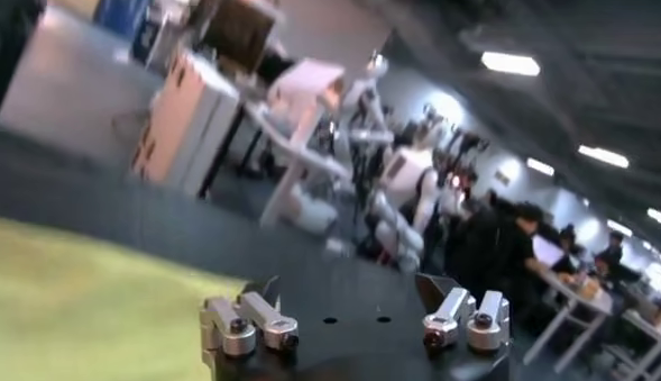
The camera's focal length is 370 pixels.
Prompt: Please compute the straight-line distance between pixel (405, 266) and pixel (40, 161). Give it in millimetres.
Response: 1941 millimetres

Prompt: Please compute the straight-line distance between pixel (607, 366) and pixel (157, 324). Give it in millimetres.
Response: 4937 millimetres

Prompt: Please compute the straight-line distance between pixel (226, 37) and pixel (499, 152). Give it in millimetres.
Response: 5399 millimetres

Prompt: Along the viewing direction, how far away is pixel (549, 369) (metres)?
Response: 2.875 metres

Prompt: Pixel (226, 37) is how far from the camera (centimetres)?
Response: 199.8 centimetres

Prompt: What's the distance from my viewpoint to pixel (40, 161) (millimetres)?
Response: 429 millimetres

